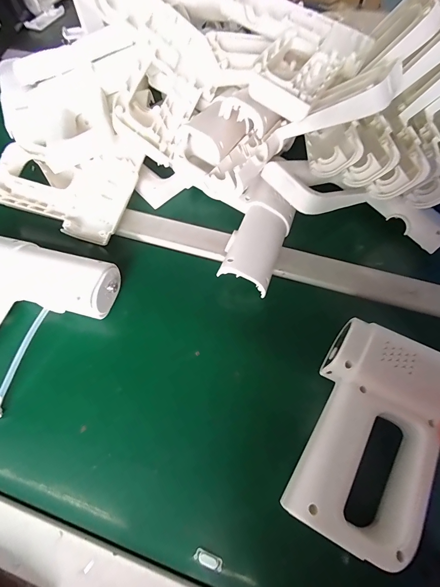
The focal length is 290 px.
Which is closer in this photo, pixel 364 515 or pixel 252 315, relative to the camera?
pixel 364 515

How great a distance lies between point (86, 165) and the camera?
393mm

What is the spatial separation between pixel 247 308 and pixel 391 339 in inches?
7.33

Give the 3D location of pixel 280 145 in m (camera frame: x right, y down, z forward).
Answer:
(0.078, -0.193, 0.385)

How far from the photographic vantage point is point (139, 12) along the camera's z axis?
1.253 feet

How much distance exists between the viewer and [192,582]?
0.240m

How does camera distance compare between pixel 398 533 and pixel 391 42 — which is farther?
pixel 391 42

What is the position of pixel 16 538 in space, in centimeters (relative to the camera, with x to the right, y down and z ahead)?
(-17.2, 20.7, 24.9)

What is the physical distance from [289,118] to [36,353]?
1.269 feet

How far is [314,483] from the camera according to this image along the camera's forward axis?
0.737 feet

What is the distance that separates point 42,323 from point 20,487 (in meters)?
0.156

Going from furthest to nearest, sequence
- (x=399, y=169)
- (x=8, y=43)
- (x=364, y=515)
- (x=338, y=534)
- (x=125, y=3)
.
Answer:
(x=8, y=43) → (x=125, y=3) → (x=399, y=169) → (x=364, y=515) → (x=338, y=534)

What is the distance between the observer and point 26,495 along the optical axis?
0.877 feet

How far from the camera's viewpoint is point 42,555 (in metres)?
0.243

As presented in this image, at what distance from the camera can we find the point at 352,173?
1.183 ft

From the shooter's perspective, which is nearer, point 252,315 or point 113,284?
point 113,284

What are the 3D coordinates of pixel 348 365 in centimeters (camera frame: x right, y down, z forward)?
(11.6, 6.5, 26.5)

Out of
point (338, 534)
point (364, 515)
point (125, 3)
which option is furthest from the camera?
point (125, 3)

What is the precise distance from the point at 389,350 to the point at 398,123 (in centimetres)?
29.6

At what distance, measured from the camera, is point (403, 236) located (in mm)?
383

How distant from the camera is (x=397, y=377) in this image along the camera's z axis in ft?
0.836

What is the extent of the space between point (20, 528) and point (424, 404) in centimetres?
36.0

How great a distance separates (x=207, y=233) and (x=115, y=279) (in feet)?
0.439
